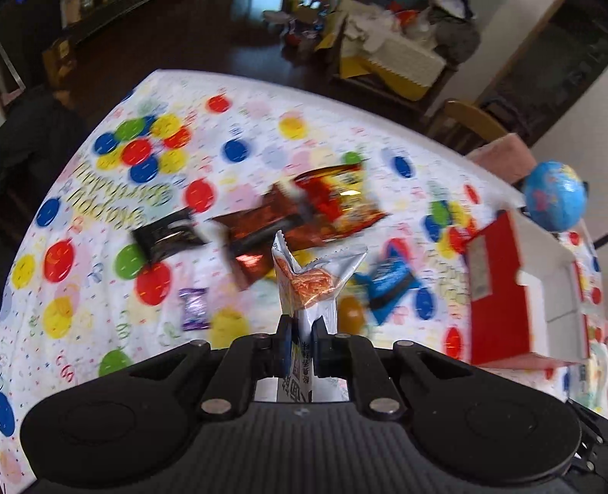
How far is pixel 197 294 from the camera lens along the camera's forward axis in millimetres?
274

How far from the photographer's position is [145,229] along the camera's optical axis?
26.3 centimetres

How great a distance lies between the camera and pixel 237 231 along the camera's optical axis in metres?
0.279

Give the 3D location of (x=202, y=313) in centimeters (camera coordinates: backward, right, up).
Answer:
(-26.8, -10.0, -6.5)

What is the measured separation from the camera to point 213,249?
0.300m

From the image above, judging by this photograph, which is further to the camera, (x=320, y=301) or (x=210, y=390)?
(x=320, y=301)

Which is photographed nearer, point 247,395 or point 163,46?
point 247,395

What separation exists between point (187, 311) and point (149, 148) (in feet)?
0.751

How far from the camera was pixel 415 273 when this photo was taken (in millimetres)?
367

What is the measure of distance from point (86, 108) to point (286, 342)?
1853mm

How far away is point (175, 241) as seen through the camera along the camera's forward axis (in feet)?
0.884

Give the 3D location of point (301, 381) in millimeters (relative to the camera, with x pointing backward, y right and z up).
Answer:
(-130, -1, -66)

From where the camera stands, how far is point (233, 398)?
6.2cm

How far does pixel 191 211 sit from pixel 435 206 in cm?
37.3

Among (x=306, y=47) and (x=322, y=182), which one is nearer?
(x=322, y=182)

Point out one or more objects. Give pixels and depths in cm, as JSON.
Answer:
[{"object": "black packet", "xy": [165, 237], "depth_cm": 26.2}, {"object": "purple candy", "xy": [194, 308], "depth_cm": 26.7}]

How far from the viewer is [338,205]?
31.0cm

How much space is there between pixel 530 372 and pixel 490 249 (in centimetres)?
25.8
